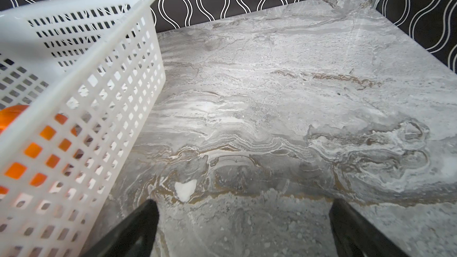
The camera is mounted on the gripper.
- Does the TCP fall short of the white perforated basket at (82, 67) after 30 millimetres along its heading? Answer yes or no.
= yes
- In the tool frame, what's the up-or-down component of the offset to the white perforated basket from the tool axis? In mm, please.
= up by 59
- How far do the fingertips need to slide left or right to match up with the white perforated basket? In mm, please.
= left by 109
